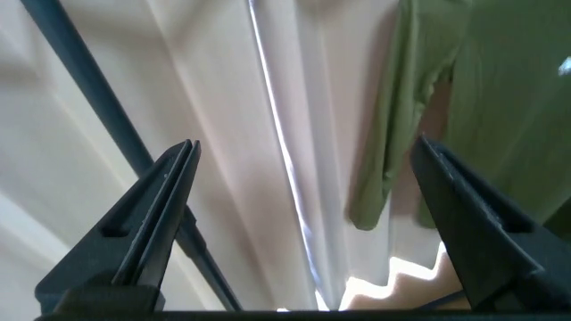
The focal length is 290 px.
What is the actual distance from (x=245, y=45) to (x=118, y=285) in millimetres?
342

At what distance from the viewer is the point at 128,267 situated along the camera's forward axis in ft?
0.283

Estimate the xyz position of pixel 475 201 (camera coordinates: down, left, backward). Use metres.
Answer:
(0.016, -0.073, -0.110)

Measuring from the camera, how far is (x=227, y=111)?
456mm

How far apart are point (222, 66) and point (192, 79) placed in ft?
0.204

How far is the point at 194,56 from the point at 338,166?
340 mm

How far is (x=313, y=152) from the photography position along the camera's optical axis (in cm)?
47.7

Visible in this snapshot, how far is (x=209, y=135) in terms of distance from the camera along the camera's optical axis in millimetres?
507

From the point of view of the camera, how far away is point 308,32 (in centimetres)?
40.6

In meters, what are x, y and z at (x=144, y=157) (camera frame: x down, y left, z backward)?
(-0.002, 0.122, -0.253)

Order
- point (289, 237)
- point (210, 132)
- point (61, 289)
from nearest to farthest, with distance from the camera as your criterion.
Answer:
point (61, 289) → point (210, 132) → point (289, 237)

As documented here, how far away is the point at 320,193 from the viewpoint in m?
0.557

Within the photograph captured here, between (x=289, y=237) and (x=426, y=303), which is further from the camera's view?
(x=426, y=303)

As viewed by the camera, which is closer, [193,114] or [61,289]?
[61,289]

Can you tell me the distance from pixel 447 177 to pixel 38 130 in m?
0.479

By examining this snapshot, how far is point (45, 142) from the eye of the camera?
15.42 inches

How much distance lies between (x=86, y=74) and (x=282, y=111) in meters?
0.271

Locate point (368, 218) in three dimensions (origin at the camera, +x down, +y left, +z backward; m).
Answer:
(0.133, -0.194, -0.660)

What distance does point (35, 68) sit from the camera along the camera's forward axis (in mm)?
357

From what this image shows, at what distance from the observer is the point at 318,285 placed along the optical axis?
0.830m

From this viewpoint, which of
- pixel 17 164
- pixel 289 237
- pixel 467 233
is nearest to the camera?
pixel 467 233

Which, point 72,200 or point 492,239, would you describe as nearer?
point 492,239

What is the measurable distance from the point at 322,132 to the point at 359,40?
15.7 centimetres
